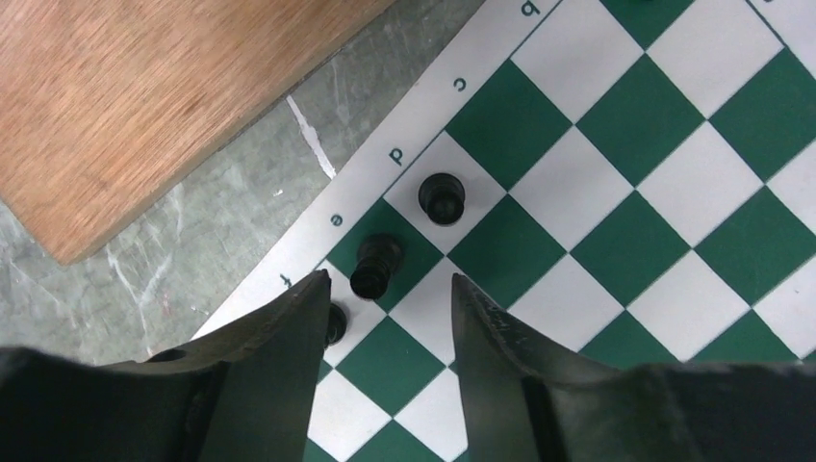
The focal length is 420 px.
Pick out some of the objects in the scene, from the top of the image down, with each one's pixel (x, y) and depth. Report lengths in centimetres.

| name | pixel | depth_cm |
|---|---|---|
| wooden board | [107, 105] | 15.8 |
| green and white chessboard | [634, 181] | 16.9 |
| black chess piece | [442, 196] | 13.6 |
| black chess piece | [379, 256] | 15.3 |

